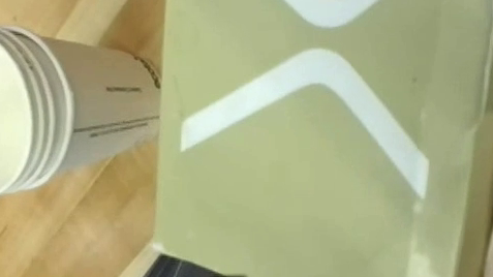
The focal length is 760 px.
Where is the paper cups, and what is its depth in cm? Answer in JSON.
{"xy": [50, 111], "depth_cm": 34.3}
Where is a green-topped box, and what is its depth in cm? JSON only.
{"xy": [334, 89], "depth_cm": 21.6}
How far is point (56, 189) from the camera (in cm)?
48.9
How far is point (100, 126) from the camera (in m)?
0.380
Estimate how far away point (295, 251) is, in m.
0.233
